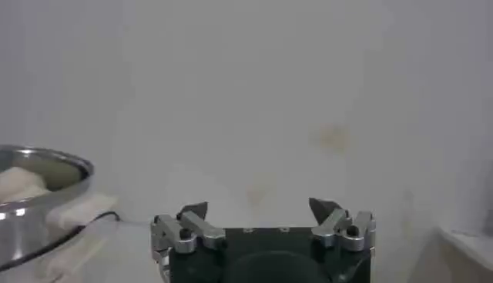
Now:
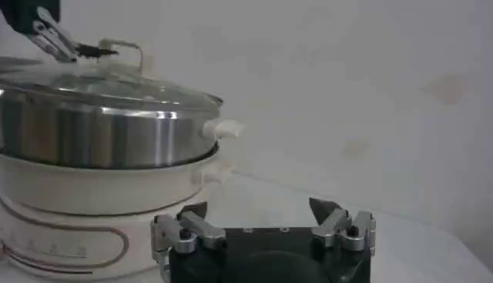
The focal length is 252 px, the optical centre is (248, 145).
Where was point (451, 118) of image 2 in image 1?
[338, 165]
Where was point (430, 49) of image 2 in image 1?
[315, 105]
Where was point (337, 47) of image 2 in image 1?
[234, 101]
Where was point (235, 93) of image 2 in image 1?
[140, 145]
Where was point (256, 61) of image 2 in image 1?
[159, 114]
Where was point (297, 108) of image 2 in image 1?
[202, 158]
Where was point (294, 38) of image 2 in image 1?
[194, 92]
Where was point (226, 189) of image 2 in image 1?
[127, 250]
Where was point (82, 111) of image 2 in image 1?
out of view
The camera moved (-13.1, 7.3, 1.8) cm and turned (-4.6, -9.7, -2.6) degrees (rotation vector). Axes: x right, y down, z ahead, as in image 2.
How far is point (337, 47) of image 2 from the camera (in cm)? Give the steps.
In image 1: (234, 101)
Lens distortion: small
With the camera's turn undone = (234, 101) rotated by (4.6, 9.7, 2.6) degrees = (279, 80)
Shift in x = 279 − 337 = -58 px
Pixels from centre = 279 − 248 = 31 px
Depth = (focal length × move right − pixels from centre × move ahead) ÷ shift = (252 × (-13.1) − 31 × 1.8) ÷ (-58) = (-3301.2 − 55.8) ÷ (-58) = -3357 ÷ (-58) = 57.9 cm
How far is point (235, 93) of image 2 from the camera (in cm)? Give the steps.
In image 1: (140, 145)
Lens distortion: small
With the camera's turn undone = (140, 145) rotated by (4.6, 9.7, 2.6) degrees = (188, 122)
Shift in x = 188 − 235 = -47 px
Pixels from centre = 188 − 248 = -60 px
Depth = (focal length × move right − pixels from centre × move ahead) ÷ shift = (252 × (-13.1) − (-60) × 1.8) ÷ (-47) = (-3301.2 − (-108)) ÷ (-47) = -3193.2 ÷ (-47) = 67.9 cm
